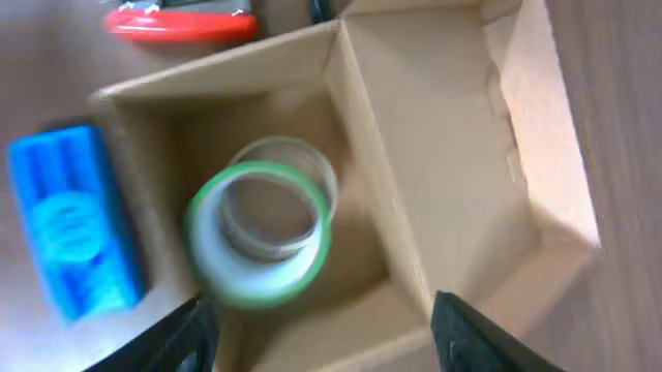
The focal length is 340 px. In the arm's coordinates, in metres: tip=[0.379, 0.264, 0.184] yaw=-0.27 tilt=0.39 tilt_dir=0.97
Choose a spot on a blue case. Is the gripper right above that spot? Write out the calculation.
Blue case: at (65, 185)
Spot straight below the gripper: (299, 212)
Error right in the image ≈ -0.171 m
Error up in the image ≈ 0.025 m
Image right, in the arm's axes = (cos(yaw), sin(yaw)) = (cos(-0.27), sin(-0.27)) = (0.964, -0.267)
Image up, in the arm's axes = (-sin(yaw), cos(yaw)) = (0.267, 0.964)
Move = error right × image right + error up × image up = -0.171 × (0.964, -0.267) + 0.025 × (0.267, 0.964) = (-0.158, 0.070) m
Target = tip + move = (0.379, 0.264) + (-0.158, 0.070) = (0.221, 0.334) m
Length of the move = √((-0.158)² + 0.070²) = 0.173 m
Lined up (within 0.02 m)? 0.173 ≥ 0.02, so no
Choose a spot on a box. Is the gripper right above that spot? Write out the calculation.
Box: at (415, 86)
Spot straight below the gripper: (299, 212)
Error right in the image ≈ 0.074 m
Error up in the image ≈ 0.093 m
Image right, in the arm's axes = (cos(yaw), sin(yaw)) = (cos(-0.27), sin(-0.27)) = (0.964, -0.267)
Image up, in the arm's axes = (-sin(yaw), cos(yaw)) = (0.267, 0.964)
Move = error right × image right + error up × image up = 0.074 × (0.964, -0.267) + 0.093 × (0.267, 0.964) = (0.096, 0.070) m
Target = tip + move = (0.379, 0.264) + (0.096, 0.070) = (0.475, 0.334) m
Length of the move = √(0.096² + 0.070²) = 0.119 m
Lined up (within 0.02 m)? 0.119 ≥ 0.02, so no
